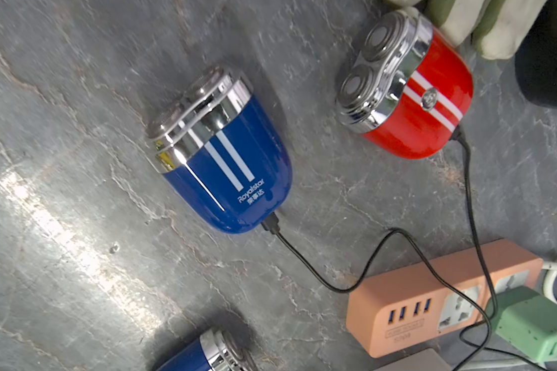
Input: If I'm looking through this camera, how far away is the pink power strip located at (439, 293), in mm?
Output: 246 millimetres
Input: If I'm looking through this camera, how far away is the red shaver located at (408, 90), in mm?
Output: 164 millimetres
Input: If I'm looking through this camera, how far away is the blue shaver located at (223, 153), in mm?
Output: 149 millimetres
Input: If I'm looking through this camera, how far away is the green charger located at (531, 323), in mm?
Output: 244 millimetres
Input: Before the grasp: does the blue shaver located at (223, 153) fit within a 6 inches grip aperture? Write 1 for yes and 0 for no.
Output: 1
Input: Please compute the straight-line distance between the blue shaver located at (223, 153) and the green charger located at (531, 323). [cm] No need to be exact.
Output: 26 centimetres
